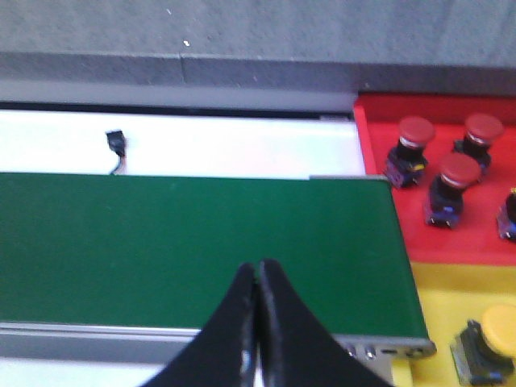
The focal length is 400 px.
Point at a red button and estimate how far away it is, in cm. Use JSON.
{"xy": [416, 129], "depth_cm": 41.8}
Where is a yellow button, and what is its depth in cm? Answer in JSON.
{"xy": [498, 318], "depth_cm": 28.4}
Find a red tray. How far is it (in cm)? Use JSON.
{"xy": [473, 242], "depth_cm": 41.2}
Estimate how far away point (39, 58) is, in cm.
50.2
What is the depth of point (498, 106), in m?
0.51
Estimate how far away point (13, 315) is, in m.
0.30
